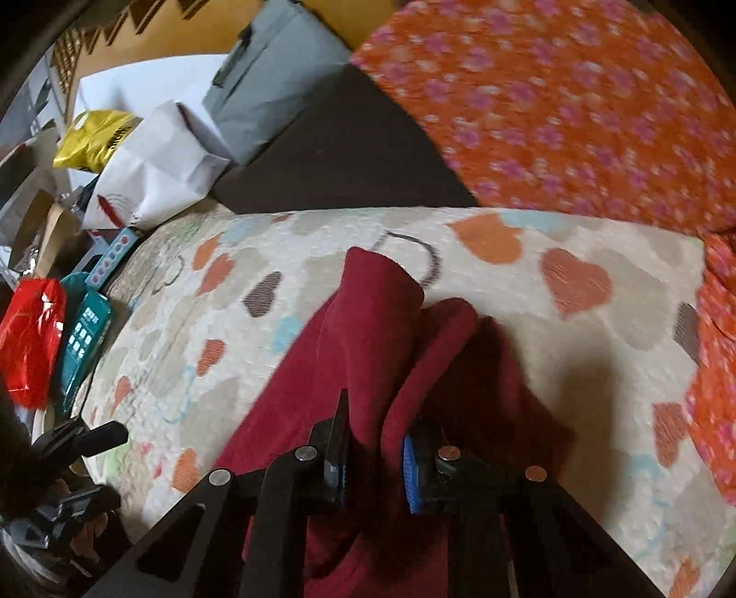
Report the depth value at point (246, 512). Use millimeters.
63 millimeters
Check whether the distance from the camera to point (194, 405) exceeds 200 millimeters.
yep
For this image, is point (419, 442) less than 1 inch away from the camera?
nope
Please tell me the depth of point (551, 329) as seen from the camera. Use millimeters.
216 millimeters
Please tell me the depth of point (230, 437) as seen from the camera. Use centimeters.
24.5 centimeters
